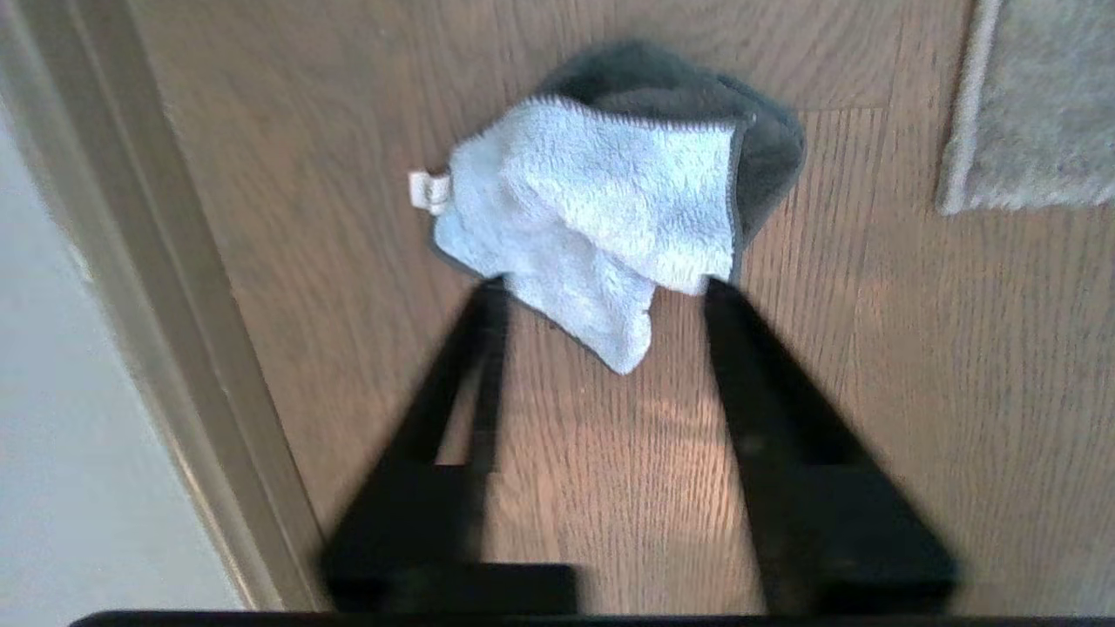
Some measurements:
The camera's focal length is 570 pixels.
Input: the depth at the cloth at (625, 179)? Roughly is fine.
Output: The depth at the cloth at (625, 179) is 0.23m.
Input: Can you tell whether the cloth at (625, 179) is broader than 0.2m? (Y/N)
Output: N.
